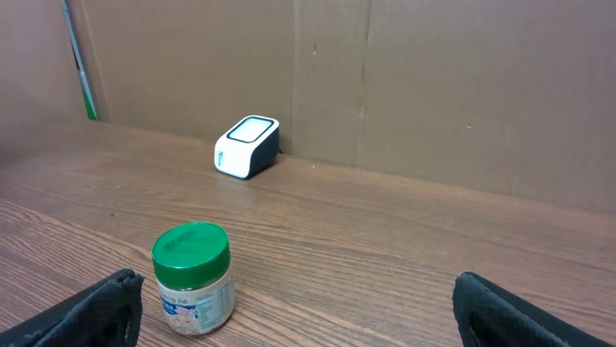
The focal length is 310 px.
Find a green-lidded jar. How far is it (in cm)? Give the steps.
Pixel: (191, 254)
Endpoints: (159, 285), (230, 271)
Size in the image = √((230 − 159)² + (285 − 271)²) = 72 px
Actual size ≈ 5.9 cm
Distance from the camera = focal length × actual size ÷ size in the image = 310 × 5.9 ÷ 72 = 25.4 cm
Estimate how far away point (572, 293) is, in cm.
34.3
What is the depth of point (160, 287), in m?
0.267
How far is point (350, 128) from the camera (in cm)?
62.8
